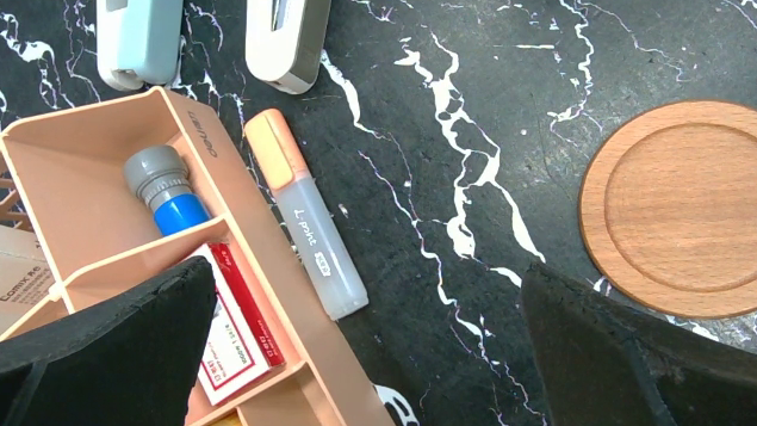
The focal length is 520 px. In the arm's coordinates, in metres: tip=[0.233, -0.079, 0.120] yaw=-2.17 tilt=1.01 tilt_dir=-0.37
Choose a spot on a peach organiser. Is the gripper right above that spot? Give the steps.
Peach organiser: at (94, 143)
Going straight down, the gripper lands at: (445, 262)
Gap right in the image ≈ -0.180 m
Gap up in the image ≈ 0.063 m
Image right, in the arm's axes = (cos(yaw), sin(yaw)) = (cos(-2.17), sin(-2.17)) = (-0.564, -0.826)
Image up, in the arm's axes = (-sin(yaw), cos(yaw)) = (0.826, -0.564)
Move = gap right × image right + gap up × image up = -0.180 × (-0.564, -0.826) + 0.063 × (0.826, -0.564) = (0.154, 0.113) m
New position = tip + move = (0.233, -0.079) + (0.154, 0.113) = (0.387, 0.034) m
Distance to move = √(0.154² + 0.113²) = 0.191 m
Lined up (within 0.02 m)? 0.191 ≥ 0.02, so no
